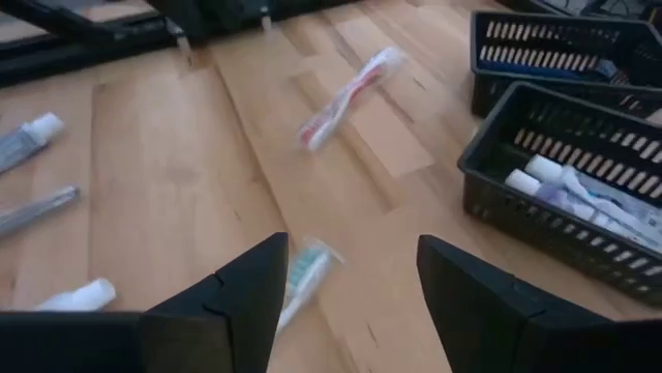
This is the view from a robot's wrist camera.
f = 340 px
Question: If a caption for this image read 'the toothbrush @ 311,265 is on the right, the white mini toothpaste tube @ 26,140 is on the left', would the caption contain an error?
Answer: no

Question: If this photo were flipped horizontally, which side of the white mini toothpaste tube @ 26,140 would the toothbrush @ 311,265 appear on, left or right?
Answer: left

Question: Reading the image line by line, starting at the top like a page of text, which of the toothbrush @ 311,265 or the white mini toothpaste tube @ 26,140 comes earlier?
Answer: the white mini toothpaste tube

